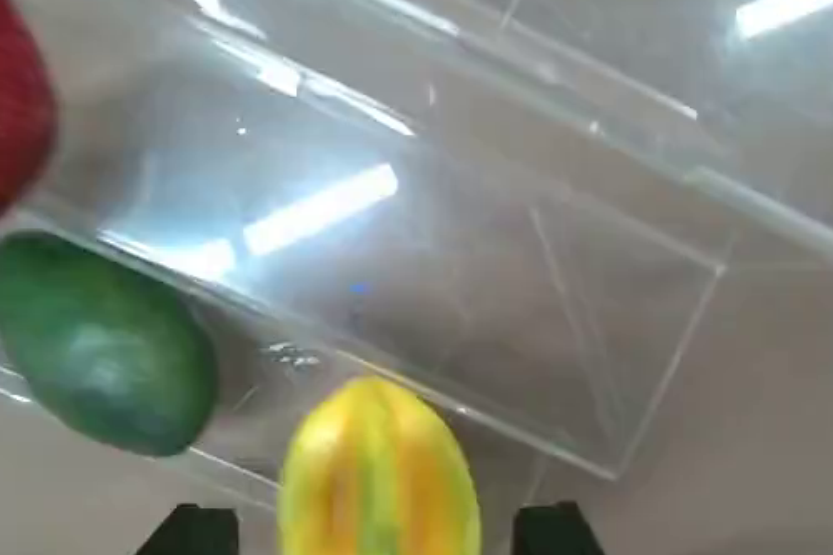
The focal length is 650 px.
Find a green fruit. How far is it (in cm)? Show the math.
Pixel: (107, 345)
Edges: (61, 420), (128, 269)
Apparent size = √((128 − 61)² + (420 − 269)²) = 165 px
Actual size ≈ 5.5 cm
Depth = focal length × actual size ÷ apparent size = 650 × 5.5 ÷ 165 = 21.7 cm
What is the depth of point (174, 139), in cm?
27.8
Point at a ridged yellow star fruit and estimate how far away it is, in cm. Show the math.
Pixel: (377, 492)
Edges: (279, 527), (478, 527)
Apparent size = 478 − 279 = 199 px
Actual size ≈ 7.1 cm
Depth = focal length × actual size ÷ apparent size = 650 × 7.1 ÷ 199 = 23.2 cm
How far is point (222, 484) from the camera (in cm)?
29.7
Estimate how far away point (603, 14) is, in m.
0.284
